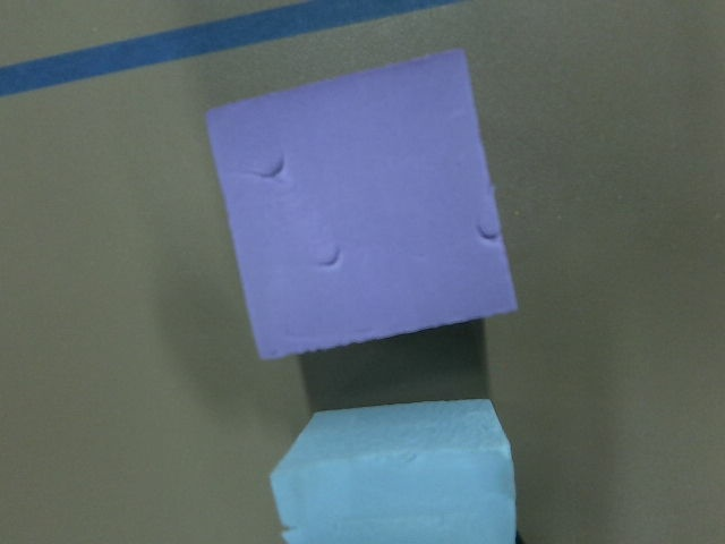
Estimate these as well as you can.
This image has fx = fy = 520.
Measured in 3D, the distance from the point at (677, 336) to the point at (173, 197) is 0.178 m.
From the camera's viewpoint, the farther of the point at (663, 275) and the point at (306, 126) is the point at (663, 275).
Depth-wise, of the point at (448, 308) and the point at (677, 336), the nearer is the point at (448, 308).
